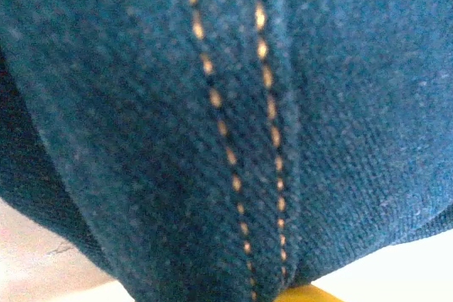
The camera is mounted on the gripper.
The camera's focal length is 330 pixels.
in the cam frame, jaws up or down toward the cloth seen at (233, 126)
A. down
B. up
Answer: B
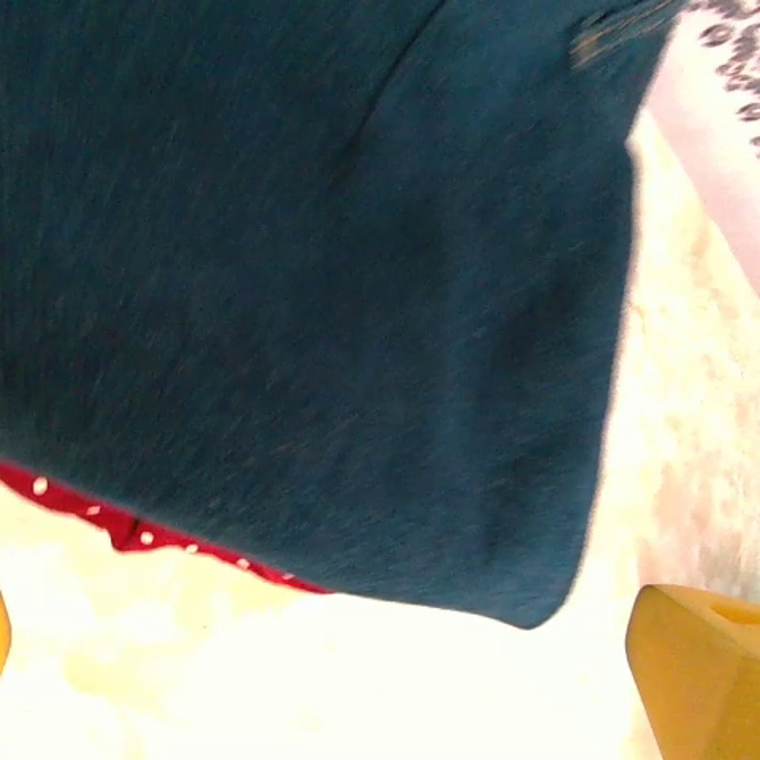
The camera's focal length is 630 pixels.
in the cam frame, jaws up or down toward the cloth seen at (398, 165)
A. up
B. down
Answer: A
